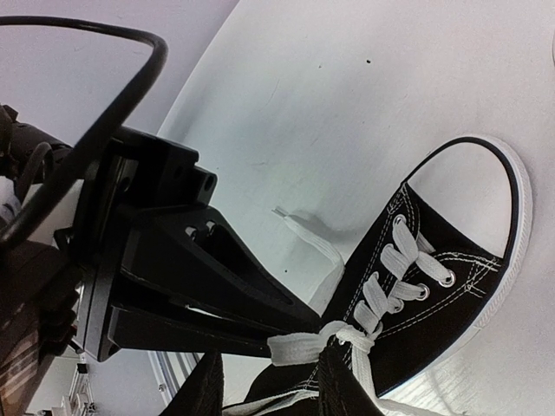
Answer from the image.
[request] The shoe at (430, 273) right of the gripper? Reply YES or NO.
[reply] YES
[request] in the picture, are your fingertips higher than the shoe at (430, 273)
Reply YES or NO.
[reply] NO
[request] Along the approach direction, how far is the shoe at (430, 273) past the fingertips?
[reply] 4.3 cm
